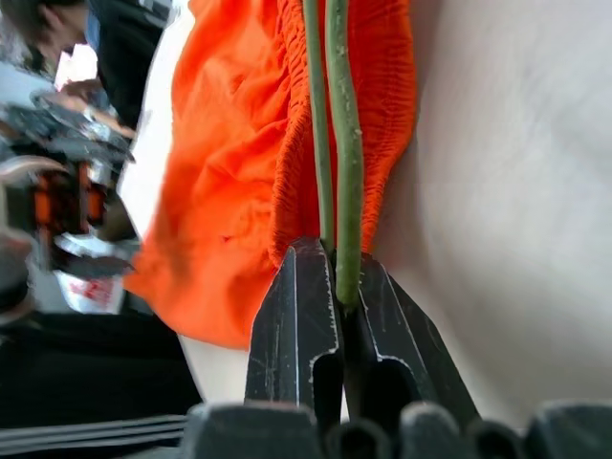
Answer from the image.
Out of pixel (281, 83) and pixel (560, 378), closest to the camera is pixel (560, 378).
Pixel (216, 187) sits 0.226 m from the camera.
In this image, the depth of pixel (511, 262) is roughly 0.103 m.
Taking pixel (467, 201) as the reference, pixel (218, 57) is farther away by 0.143 m.
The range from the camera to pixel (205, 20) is 0.278 m.
